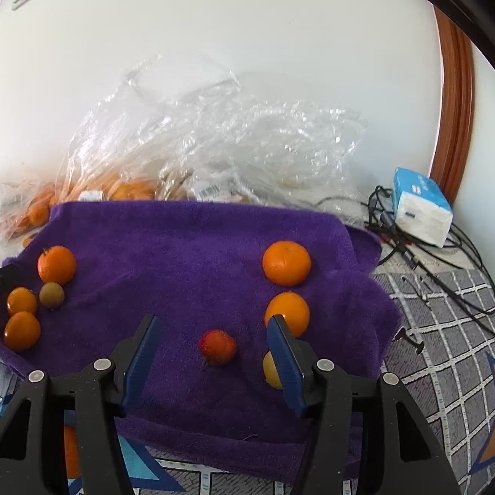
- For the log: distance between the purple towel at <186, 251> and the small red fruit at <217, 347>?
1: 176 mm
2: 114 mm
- 2
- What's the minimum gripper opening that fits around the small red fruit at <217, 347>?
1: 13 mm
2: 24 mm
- 2
